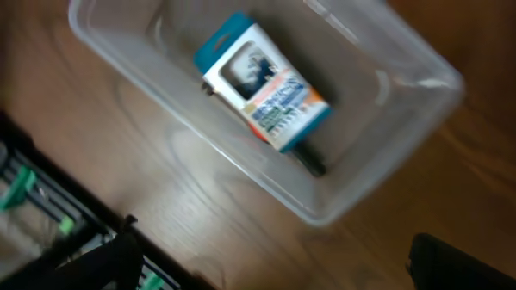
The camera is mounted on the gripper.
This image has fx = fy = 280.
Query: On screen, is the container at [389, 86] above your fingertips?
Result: Yes.
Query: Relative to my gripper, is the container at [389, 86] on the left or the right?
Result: right
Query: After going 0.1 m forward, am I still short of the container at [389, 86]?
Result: Yes.
